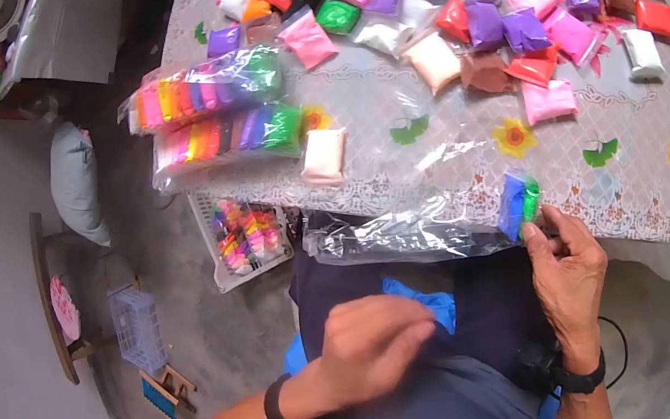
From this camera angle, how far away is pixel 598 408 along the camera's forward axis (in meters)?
0.232

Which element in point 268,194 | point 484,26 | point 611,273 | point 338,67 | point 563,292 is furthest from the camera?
point 611,273

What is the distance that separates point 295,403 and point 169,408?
5.100 feet

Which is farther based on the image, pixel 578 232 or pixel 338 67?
pixel 338 67

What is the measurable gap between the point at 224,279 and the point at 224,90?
855 millimetres

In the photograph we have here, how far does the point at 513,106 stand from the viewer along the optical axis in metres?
0.336

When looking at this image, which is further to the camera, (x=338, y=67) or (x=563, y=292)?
(x=338, y=67)

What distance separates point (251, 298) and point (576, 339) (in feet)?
3.895

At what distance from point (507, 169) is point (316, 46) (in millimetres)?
279

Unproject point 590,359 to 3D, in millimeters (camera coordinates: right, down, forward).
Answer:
(235, 150, 236)

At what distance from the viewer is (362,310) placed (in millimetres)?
272

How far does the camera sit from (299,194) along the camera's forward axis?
45.1 cm

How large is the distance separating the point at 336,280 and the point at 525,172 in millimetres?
301

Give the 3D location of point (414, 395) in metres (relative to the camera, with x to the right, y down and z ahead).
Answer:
(0.086, 0.225, 0.361)

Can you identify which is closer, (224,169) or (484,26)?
(484,26)

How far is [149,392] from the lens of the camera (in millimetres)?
1378

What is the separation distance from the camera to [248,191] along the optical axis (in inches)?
19.12

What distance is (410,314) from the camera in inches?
10.33

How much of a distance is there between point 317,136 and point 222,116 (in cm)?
14.7

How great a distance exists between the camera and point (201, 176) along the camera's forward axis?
20.11 inches

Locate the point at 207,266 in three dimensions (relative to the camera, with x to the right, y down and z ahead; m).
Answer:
(-0.536, 0.231, 1.340)

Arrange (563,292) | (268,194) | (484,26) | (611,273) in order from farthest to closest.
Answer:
(611,273), (268,194), (484,26), (563,292)

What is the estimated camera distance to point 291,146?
0.417m
